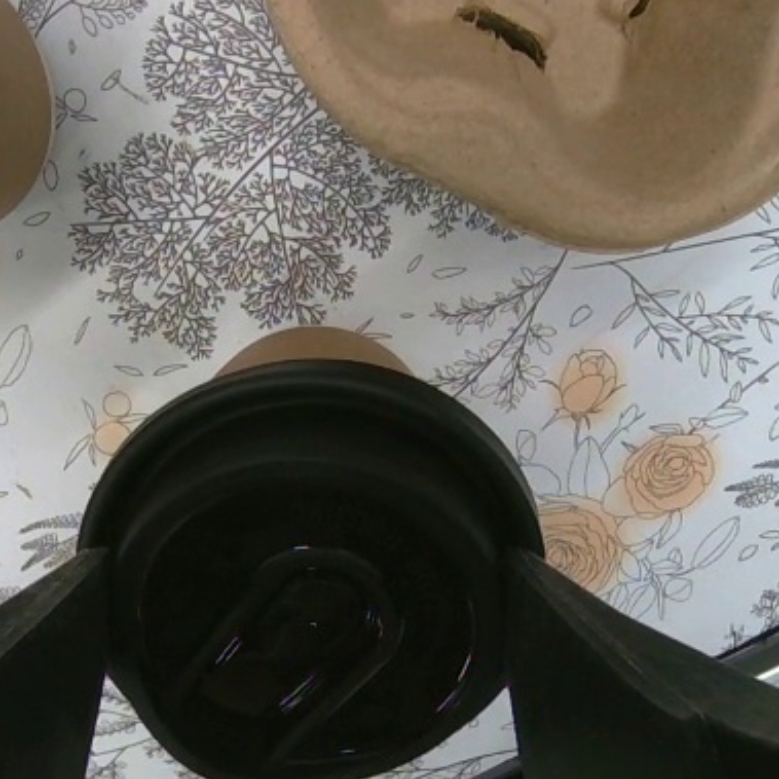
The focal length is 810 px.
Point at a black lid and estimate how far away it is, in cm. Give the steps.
Pixel: (307, 521)
Endpoints: (113, 616), (535, 523)
Span in the image = √((535 − 113)² + (616 − 523)²) = 432 px
Real span ≈ 7.6 cm
Distance from the camera = focal length × real span / span in the image = 810 × 7.6 / 432 = 14.2 cm
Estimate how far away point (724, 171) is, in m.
0.142
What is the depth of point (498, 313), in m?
0.225
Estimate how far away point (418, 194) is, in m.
0.213
